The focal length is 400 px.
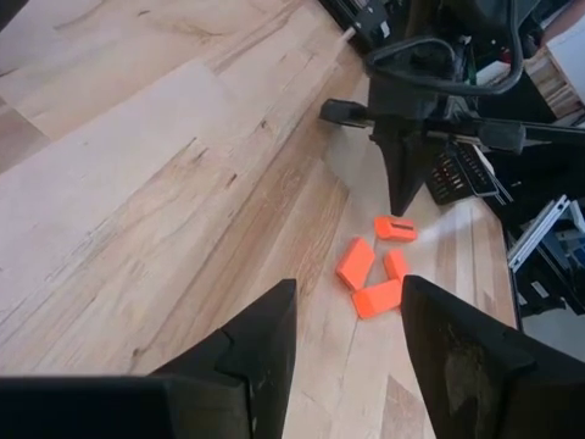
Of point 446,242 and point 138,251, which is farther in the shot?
point 446,242

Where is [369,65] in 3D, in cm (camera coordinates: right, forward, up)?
(6.1, 30.5, 12.0)

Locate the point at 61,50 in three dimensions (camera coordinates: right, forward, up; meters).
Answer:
(-0.133, 0.236, 0.097)

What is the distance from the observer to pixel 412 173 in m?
0.362

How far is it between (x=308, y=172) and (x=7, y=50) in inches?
8.51

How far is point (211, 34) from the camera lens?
34.6 centimetres

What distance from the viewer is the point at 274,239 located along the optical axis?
0.925 feet

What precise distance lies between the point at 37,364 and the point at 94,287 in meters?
0.039

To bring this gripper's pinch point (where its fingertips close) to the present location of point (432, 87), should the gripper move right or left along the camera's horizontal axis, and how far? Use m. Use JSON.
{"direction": "right", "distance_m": 0.084}

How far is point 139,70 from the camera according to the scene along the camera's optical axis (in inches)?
10.63

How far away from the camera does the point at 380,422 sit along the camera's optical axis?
26.8 cm

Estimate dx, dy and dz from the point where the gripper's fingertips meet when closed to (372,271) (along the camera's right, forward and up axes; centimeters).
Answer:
(5.3, 23.5, -2.5)

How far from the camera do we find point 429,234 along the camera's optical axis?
1.500ft

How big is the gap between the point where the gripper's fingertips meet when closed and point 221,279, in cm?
14.2

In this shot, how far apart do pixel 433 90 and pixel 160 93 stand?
0.192 meters

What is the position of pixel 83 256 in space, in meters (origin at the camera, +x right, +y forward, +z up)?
(-0.098, 0.192, -0.018)

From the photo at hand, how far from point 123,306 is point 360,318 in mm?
177

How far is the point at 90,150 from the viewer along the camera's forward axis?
8.64 inches

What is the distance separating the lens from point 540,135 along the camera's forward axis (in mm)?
566

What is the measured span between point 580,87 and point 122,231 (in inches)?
183.16

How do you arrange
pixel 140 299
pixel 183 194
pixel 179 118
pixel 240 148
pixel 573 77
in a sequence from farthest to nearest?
pixel 573 77 → pixel 240 148 → pixel 179 118 → pixel 183 194 → pixel 140 299

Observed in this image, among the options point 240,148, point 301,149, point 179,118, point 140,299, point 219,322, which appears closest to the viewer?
point 140,299

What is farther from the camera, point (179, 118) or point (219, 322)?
point (179, 118)

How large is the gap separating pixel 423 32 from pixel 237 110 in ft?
0.543

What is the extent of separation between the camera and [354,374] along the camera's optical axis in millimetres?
273

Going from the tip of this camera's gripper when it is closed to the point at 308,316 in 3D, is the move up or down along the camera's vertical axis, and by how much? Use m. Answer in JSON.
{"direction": "down", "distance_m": 0.046}

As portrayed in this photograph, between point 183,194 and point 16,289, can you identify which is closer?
point 16,289
